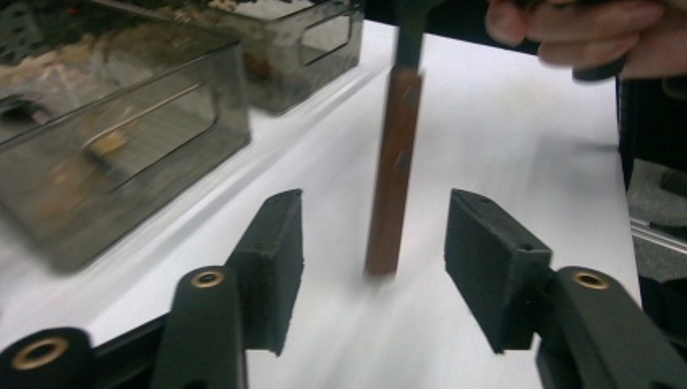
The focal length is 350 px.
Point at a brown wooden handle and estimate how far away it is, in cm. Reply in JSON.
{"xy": [404, 78], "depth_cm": 13.7}
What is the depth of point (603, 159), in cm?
28.4
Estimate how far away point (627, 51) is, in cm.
19.6
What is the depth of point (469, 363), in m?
0.16
